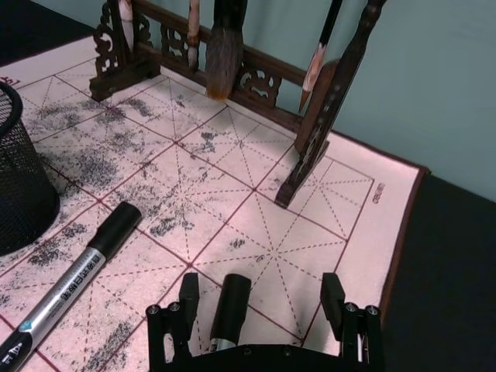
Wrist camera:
For the marker cap @ x=230, y=301, the width is 1.9 cm.
Along its longest axis, the marker cap @ x=230, y=301 measures 4.3 cm.
As the crow flies, the pen holder @ x=19, y=186 to the marker cap @ x=230, y=301 is 16.1 cm.
